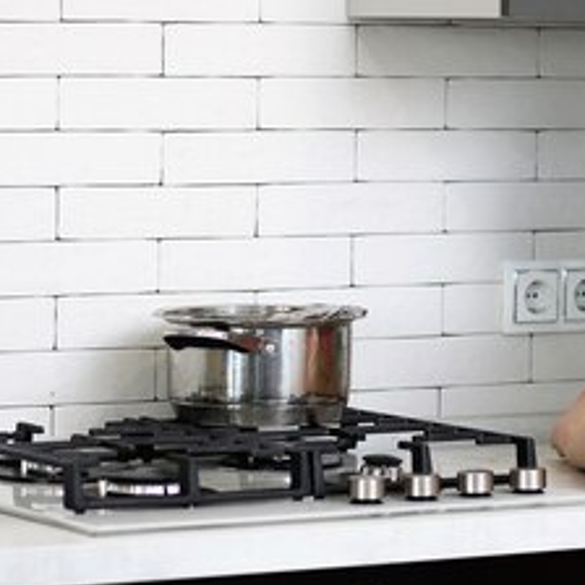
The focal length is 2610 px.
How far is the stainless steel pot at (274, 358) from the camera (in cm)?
326.6
